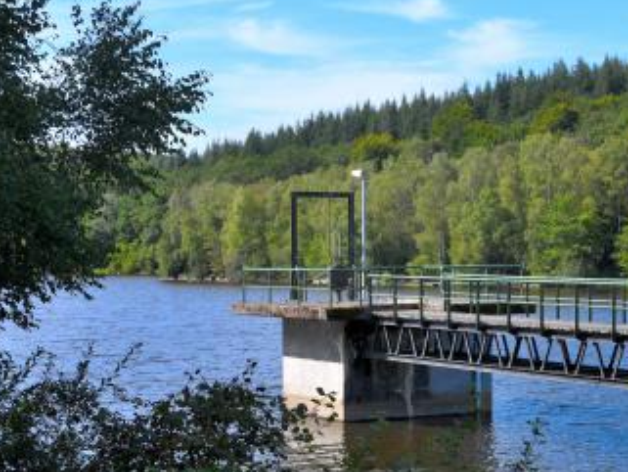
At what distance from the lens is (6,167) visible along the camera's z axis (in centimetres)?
993

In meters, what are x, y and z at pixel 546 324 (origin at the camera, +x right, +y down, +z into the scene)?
(5.62, 2.12, 28.47)

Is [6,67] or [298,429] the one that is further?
[6,67]

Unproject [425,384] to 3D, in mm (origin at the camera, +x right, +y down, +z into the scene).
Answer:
(3305, 4409, 35066)

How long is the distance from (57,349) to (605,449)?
89.6ft

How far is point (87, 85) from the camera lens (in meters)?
12.8

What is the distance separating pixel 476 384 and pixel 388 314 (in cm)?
363

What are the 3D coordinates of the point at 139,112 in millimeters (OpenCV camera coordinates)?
(-1839, -1300, 12899)

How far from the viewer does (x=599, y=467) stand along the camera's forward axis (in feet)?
88.4

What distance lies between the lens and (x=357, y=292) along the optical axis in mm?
35764

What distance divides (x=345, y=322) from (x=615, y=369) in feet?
35.6

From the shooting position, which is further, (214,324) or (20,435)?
(214,324)

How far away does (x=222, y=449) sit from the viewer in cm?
808

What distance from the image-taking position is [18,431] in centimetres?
981

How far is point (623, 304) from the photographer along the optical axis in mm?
26664

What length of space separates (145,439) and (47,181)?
2.96 meters

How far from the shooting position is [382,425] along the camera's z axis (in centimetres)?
1032

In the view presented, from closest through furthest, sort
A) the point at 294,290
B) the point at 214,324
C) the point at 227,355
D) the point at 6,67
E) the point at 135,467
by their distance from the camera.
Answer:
the point at 135,467 < the point at 6,67 < the point at 294,290 < the point at 227,355 < the point at 214,324

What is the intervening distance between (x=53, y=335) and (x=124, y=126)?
44602 millimetres

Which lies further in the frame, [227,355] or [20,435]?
[227,355]

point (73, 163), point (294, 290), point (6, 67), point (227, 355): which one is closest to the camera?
point (6, 67)

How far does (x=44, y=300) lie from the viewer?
11866mm

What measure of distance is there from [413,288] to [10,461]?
32.3 metres
